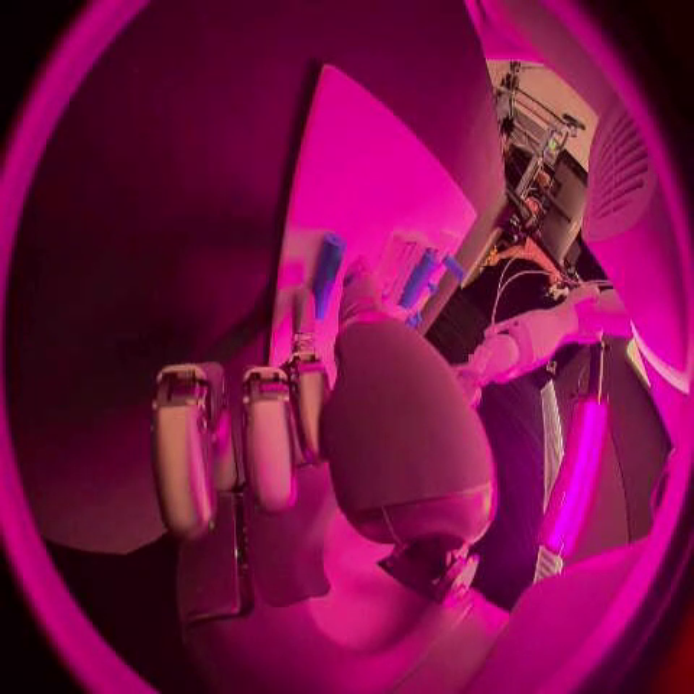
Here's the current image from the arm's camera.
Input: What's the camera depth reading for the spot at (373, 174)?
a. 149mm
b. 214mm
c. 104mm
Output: c
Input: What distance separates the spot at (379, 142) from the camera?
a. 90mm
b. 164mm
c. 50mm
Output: a
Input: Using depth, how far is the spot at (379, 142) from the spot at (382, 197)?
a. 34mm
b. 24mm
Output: a
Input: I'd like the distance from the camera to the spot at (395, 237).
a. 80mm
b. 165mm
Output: b
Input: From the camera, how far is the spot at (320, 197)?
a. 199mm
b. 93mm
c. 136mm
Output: b
